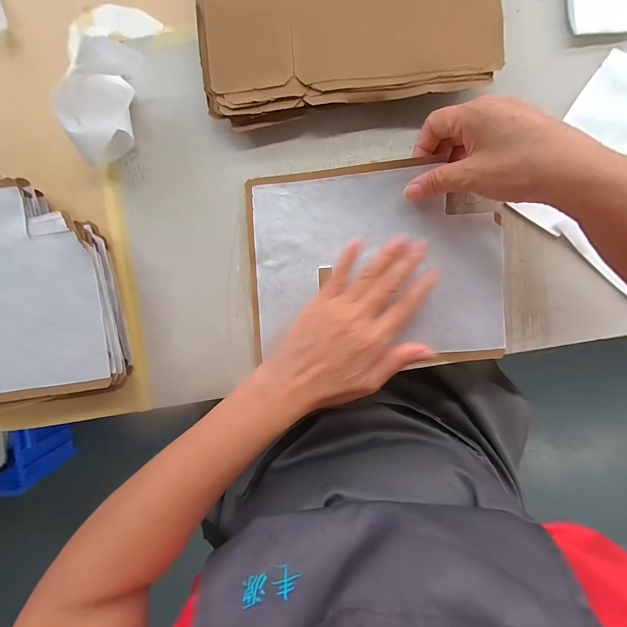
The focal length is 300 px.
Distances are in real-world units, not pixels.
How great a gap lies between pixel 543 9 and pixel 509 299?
0.278m

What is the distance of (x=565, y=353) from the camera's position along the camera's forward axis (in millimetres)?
1296

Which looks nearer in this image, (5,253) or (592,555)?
(592,555)

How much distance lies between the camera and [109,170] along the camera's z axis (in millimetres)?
294

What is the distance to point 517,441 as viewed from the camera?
1.304ft

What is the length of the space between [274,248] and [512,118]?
209 millimetres

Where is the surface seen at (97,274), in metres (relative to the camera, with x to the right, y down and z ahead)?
(-0.195, -0.035, 0.266)

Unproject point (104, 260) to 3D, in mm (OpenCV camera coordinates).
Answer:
(-197, -50, 278)

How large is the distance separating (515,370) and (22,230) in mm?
1792

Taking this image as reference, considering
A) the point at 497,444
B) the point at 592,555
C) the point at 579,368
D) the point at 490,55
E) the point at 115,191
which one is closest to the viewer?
the point at 592,555

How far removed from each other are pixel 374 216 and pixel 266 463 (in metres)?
0.294

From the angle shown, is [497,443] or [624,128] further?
[497,443]

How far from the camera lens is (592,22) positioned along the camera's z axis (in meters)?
0.271

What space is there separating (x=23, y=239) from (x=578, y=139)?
1.432 ft

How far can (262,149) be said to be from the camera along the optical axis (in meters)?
0.295

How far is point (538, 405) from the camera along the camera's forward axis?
4.634 ft

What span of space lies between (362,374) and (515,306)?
0.179 meters

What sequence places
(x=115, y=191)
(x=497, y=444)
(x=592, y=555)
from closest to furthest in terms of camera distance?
(x=592, y=555)
(x=115, y=191)
(x=497, y=444)

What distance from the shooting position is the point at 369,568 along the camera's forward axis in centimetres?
18.4

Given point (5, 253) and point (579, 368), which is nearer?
point (5, 253)

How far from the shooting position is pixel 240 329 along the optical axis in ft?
0.980

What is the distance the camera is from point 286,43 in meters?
0.256

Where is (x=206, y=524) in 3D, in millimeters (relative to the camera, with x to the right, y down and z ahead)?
(-132, 261, 364)
